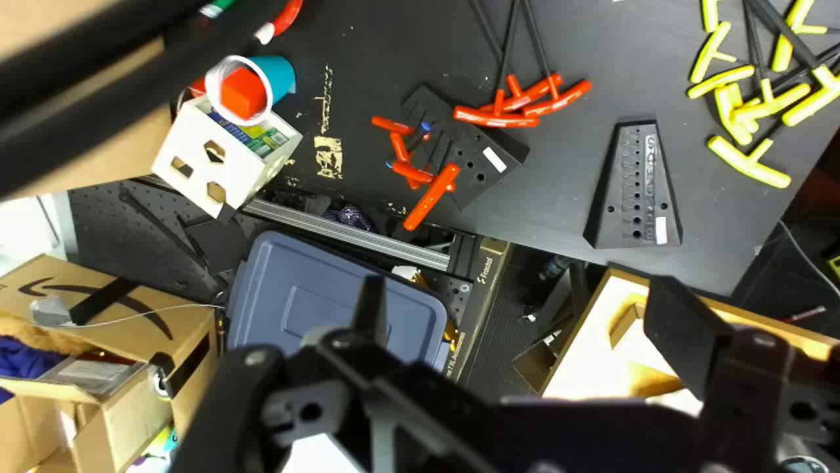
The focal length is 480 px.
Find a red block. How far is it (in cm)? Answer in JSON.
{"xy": [242, 92], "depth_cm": 67.5}
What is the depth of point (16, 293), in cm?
86.9
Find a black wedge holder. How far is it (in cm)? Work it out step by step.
Pixel: (633, 187)
Edge pixels: (628, 121), (633, 247)
Size in the image = sqrt((633 - 628)^2 + (247 - 121)^2) = 126 px
True size ≈ 19.8 cm
Depth = focal length * true size / size in the image = 480 * 19.8 / 126 = 75.4 cm
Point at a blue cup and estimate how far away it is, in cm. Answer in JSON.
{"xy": [278, 75], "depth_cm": 72.6}
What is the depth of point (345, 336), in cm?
11.5
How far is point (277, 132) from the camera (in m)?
0.799
